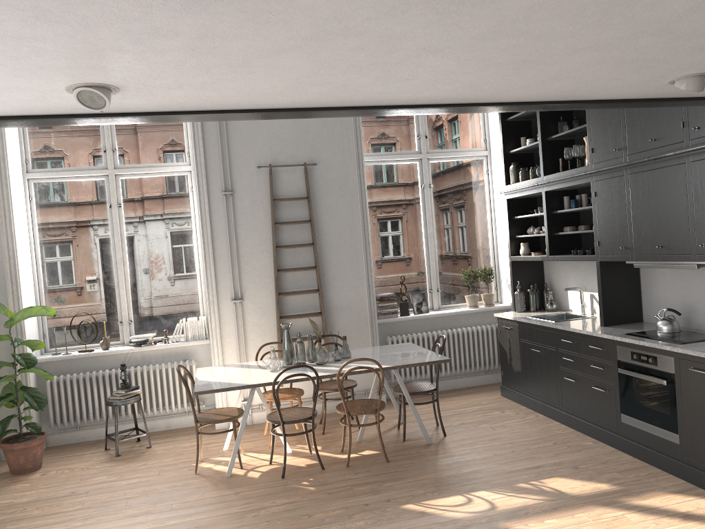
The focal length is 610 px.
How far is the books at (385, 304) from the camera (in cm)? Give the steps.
Endpoints: (376, 305), (397, 304)
Actual size ~ 25.7 cm
Size in pixels = sqrt((397 - 376)**2 + (305 - 304)**2) = 21 px
Depth = focal length * actual size / size in pixels = 610 * 25.7 / 21 = 746.5 cm
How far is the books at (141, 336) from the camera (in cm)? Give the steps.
Endpoints: (129, 337), (156, 335)
Actual size ~ 29.2 cm
Size in pixels = sqrt((156 - 129)**2 + (337 - 335)**2) = 27 px
Depth = focal length * actual size / size in pixels = 610 * 29.2 / 27 = 659.7 cm
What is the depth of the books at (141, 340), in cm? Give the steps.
Endpoints: (129, 341), (153, 339)
Actual size ~ 27.1 cm
Size in pixels = sqrt((153 - 129)**2 + (341 - 339)**2) = 24 px
Depth = focal length * actual size / size in pixels = 610 * 27.1 / 24 = 688.8 cm
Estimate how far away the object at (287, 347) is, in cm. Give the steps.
Endpoints: (286, 323), (289, 365)
Actual size ~ 40.2 cm
Size in pixels = sqrt((289 - 286)**2 + (365 - 323)**2) = 42 px
Depth = focal length * actual size / size in pixels = 610 * 40.2 / 42 = 583.9 cm
